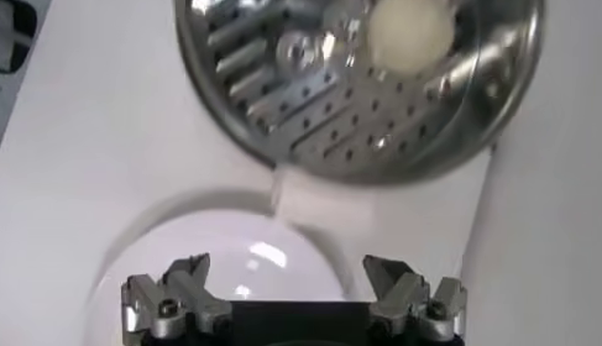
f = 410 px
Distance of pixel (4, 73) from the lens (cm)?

Looks like 86.9 centimeters.

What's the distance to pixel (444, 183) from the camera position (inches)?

That's 22.4 inches.

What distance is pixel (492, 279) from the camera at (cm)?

Roughly 57.4 centimeters from the viewpoint.

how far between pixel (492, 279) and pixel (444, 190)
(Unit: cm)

My estimate is 13.7 centimeters.

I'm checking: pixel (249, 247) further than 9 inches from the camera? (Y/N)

Y.

